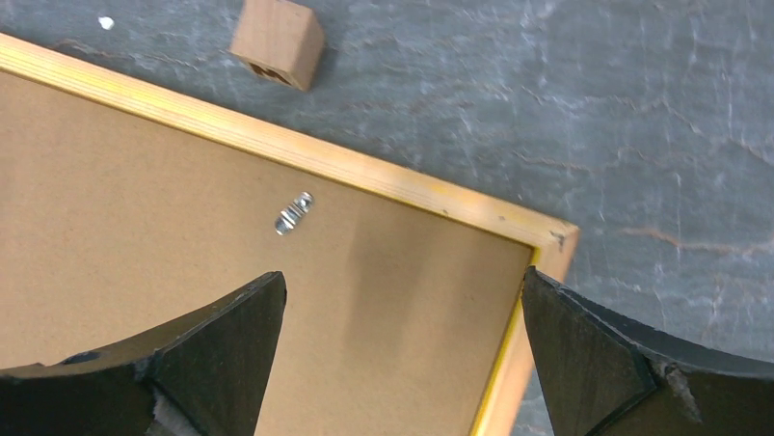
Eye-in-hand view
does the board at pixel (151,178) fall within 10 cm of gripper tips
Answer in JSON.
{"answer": false}
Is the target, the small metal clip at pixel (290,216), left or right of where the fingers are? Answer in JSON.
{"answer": "left"}
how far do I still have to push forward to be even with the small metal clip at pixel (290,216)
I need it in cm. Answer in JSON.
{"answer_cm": 5.9}
